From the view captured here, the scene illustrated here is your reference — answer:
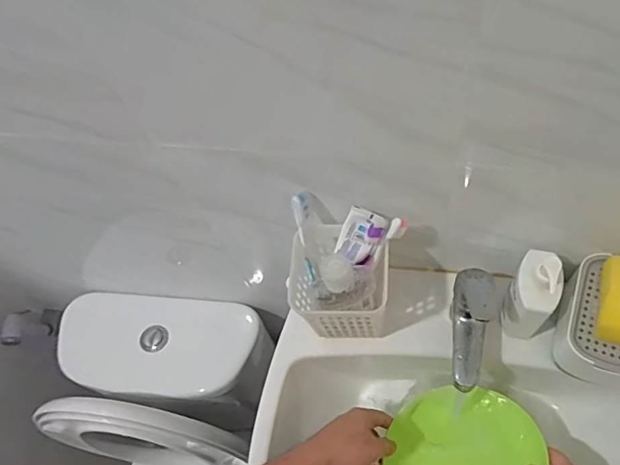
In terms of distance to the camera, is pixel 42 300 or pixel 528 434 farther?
pixel 42 300

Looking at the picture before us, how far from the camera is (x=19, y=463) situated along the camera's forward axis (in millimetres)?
1079

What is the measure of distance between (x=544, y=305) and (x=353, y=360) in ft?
0.930

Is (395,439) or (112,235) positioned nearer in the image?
(395,439)

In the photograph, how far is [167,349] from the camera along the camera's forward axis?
838 mm

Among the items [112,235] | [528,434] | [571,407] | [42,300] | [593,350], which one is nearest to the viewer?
[593,350]

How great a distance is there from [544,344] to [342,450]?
280mm

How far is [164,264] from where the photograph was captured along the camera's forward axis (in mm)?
959

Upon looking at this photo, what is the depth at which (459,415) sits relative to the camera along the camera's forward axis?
584 mm

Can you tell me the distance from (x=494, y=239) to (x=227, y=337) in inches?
18.58

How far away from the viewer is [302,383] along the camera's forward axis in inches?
24.97

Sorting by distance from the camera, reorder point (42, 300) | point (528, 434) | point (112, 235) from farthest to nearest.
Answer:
point (42, 300), point (112, 235), point (528, 434)

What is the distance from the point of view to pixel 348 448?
1.615ft

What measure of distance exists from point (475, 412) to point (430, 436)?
0.215 ft

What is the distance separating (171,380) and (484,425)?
1.718 ft

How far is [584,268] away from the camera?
0.527 m

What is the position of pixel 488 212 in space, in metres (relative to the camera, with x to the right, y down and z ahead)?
(0.211, -0.023, 0.552)

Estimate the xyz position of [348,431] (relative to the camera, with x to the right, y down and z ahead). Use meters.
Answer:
(0.044, 0.217, 0.508)

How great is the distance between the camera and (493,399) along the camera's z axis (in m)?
0.574

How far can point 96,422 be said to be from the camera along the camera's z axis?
729 mm

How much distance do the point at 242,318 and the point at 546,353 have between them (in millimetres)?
480

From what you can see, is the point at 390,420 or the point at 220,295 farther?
the point at 220,295

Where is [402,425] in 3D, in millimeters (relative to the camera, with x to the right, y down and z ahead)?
(120, 247, 587)
